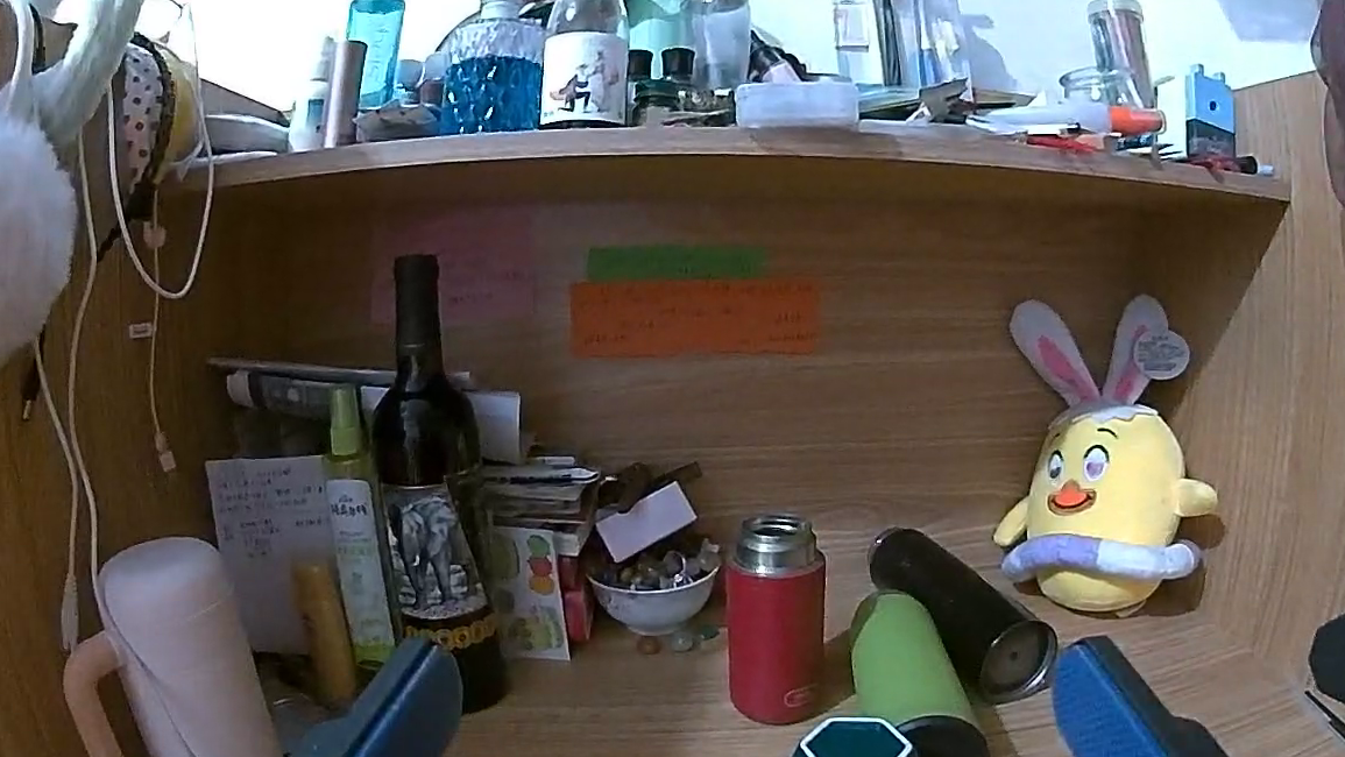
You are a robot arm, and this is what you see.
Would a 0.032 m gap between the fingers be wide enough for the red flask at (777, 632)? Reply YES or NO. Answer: NO.
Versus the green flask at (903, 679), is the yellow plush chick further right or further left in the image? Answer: right
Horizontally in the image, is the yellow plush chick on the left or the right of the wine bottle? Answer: right
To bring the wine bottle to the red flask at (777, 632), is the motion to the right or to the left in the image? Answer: right
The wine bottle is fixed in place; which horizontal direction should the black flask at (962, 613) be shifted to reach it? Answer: left
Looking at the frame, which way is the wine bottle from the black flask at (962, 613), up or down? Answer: up
